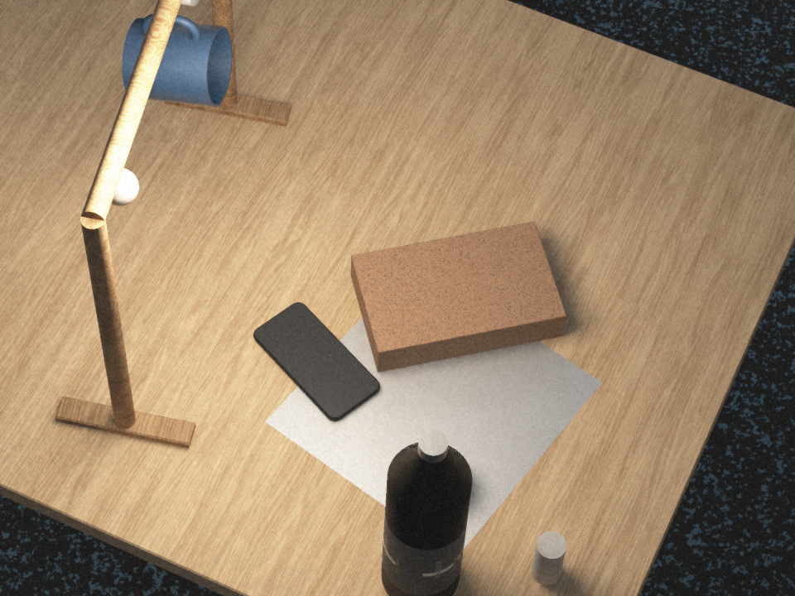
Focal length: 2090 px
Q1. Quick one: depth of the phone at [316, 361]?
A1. Roughly 2.48 meters.

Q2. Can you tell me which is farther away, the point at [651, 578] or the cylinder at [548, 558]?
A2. The point at [651, 578].

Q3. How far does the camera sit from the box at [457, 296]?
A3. Roughly 2.49 meters.

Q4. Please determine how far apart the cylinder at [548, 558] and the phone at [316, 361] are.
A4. Roughly 0.39 meters.

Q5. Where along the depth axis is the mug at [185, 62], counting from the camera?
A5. Roughly 2.29 meters.

